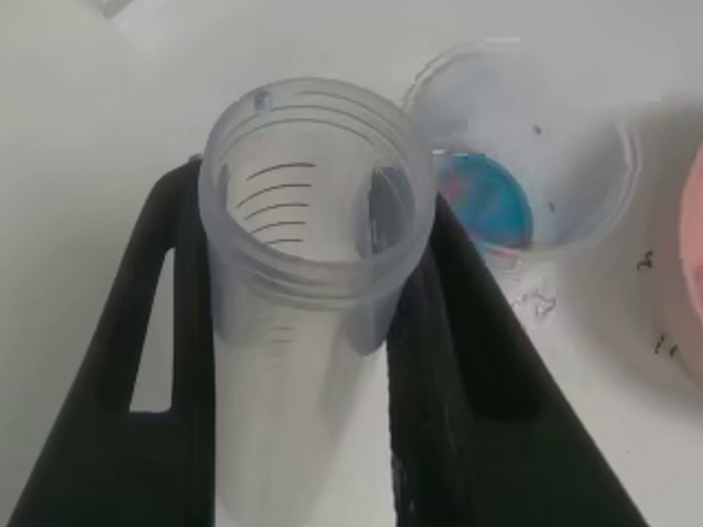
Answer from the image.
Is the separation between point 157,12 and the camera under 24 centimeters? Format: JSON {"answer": false}
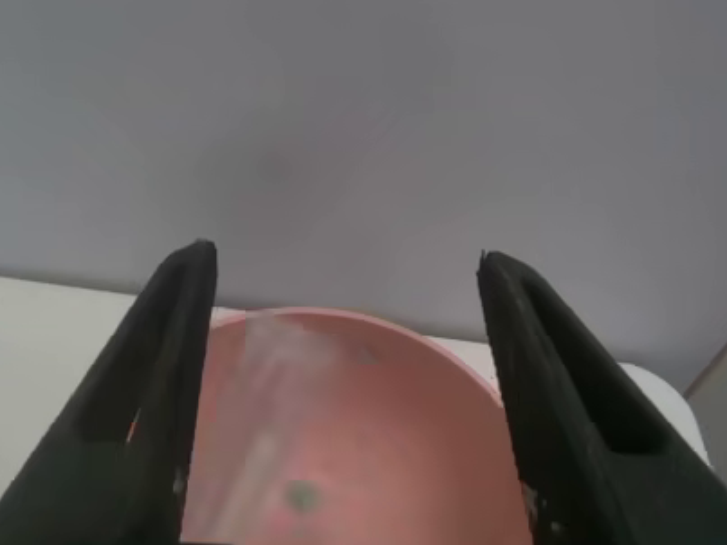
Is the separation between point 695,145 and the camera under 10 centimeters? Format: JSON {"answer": false}
